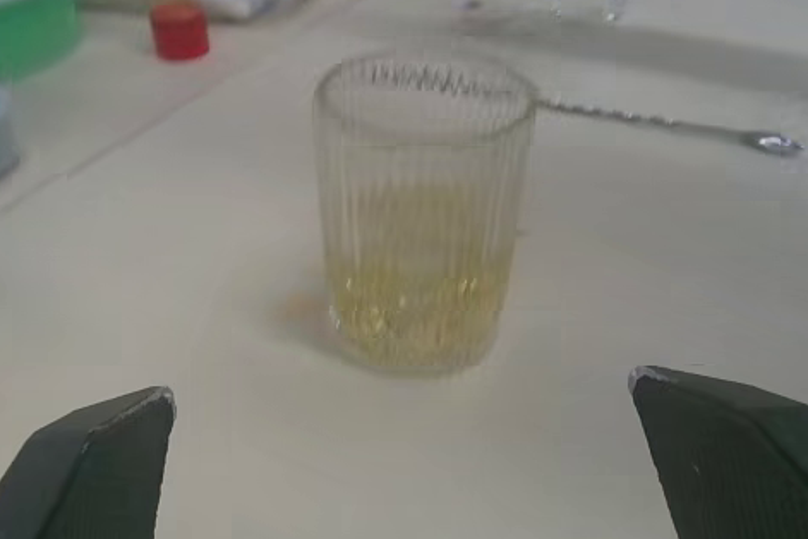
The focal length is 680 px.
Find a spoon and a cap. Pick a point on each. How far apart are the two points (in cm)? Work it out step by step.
Spoon: at (777, 145), depth ≈ 33.7 cm
Cap: at (179, 24), depth ≈ 44.0 cm
Gap across the image ≈ 34.5 cm
Depth gap = 44.0 - 33.7 = 10.3 cm
Total distance = √(gap across the image² + depth gap²) = √(34.5² + 10.3²) = 36.0 cm
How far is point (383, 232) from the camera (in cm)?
21.0
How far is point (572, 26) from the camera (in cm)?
47.1
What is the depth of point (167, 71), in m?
0.45
